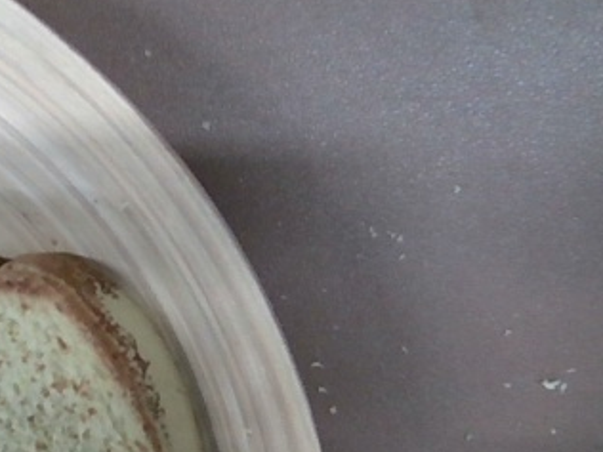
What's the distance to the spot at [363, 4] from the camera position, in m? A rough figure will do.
0.17 meters.

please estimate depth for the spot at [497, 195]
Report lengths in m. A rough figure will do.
0.18 meters.

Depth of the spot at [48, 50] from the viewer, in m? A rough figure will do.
0.14 meters.

